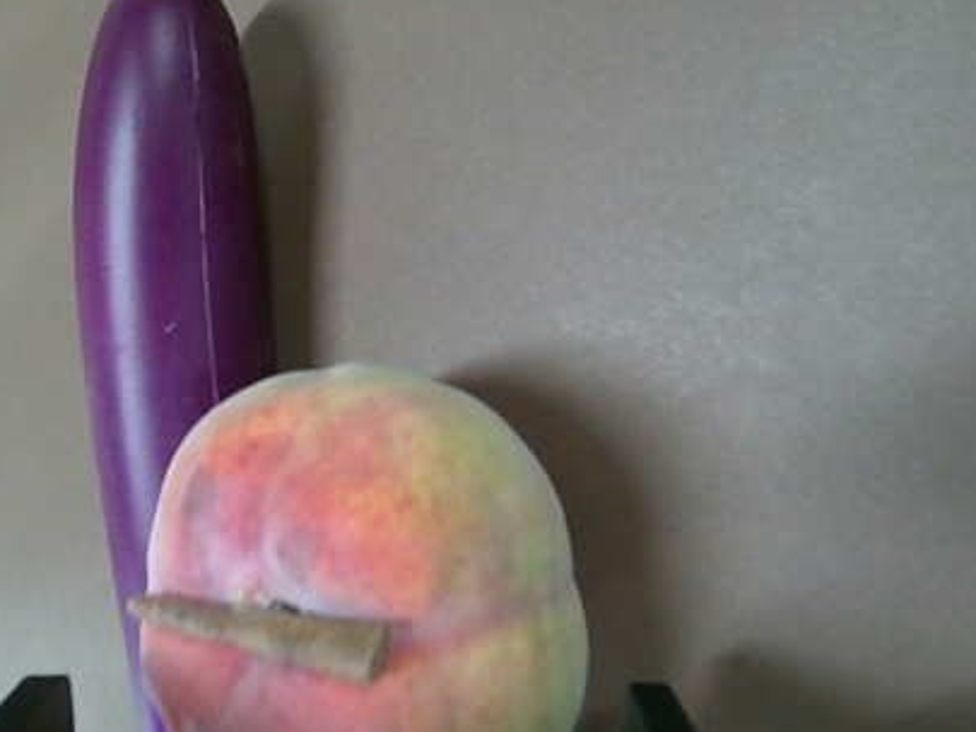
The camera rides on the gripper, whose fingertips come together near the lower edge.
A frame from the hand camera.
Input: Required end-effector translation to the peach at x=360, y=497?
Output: 0.2 centimeters right, 4.1 centimeters up, 1.5 centimeters back.
